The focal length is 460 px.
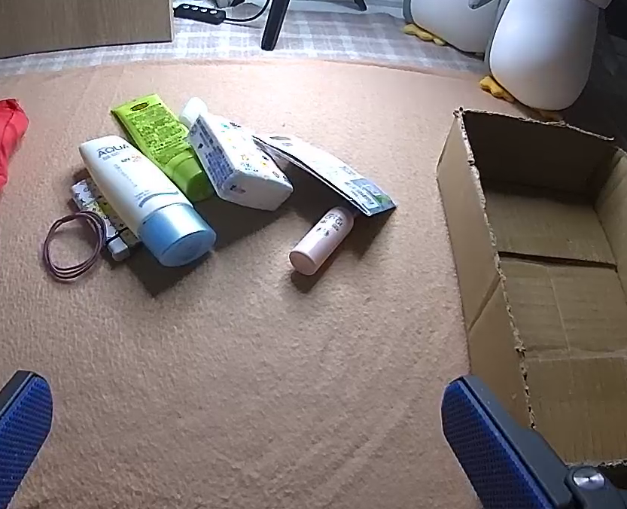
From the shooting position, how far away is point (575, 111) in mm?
485

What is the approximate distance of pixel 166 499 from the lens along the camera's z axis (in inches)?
8.15

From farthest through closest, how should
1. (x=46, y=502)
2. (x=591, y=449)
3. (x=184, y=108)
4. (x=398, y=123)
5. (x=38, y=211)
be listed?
1. (x=398, y=123)
2. (x=184, y=108)
3. (x=38, y=211)
4. (x=591, y=449)
5. (x=46, y=502)

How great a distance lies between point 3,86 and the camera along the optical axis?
16.01 inches

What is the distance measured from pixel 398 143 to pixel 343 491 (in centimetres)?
28.7

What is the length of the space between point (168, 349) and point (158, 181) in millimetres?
118

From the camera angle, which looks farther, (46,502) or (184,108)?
(184,108)

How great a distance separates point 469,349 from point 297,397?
0.11 m

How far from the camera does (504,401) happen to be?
215 mm

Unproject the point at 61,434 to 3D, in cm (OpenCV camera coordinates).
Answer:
(-13.7, 10.2, 21.7)

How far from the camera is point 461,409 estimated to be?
4.12 inches

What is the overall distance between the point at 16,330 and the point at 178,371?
0.368 feet

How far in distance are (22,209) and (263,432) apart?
9.79 inches

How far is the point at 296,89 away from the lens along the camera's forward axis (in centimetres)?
43.2

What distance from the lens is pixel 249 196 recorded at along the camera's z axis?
30.5cm

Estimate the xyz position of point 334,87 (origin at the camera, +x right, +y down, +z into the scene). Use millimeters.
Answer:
(24, -164, 439)

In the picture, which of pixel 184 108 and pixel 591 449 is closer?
pixel 591 449

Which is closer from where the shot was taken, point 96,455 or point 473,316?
point 96,455

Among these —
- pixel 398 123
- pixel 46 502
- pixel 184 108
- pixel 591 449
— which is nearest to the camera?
pixel 46 502

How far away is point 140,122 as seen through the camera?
1.201 ft

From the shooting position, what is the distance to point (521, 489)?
0.241 ft

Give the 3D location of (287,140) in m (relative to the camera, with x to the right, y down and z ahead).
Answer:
(-0.020, -0.090, 0.362)

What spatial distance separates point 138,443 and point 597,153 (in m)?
0.41
